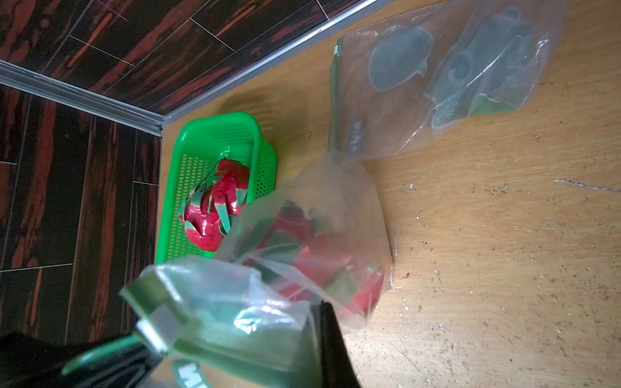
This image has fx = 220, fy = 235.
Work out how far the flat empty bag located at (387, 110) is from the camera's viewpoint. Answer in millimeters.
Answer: 358 millimeters
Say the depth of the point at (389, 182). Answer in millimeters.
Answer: 349 millimeters
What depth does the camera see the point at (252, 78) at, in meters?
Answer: 0.543 meters
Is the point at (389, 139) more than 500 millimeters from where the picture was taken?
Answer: No
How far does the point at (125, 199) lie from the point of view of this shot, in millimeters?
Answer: 690 millimeters
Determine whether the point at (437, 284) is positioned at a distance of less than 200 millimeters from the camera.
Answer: No
